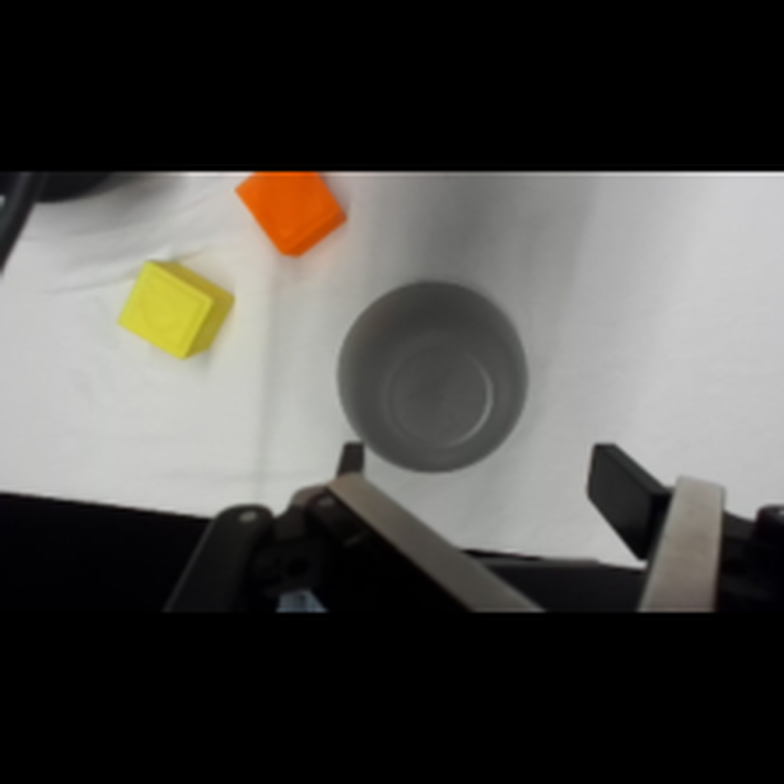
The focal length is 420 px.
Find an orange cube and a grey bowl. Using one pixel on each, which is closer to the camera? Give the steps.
Orange cube: pixel (292, 211), depth ≈ 30.4 cm
Grey bowl: pixel (432, 376), depth ≈ 33.7 cm
Compare the depths: 30.4 < 33.7
Closer to the camera: orange cube
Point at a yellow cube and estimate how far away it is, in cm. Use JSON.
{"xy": [173, 309], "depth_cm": 32.1}
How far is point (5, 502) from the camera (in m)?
0.41
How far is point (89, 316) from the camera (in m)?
0.37
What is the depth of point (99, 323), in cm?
36.9
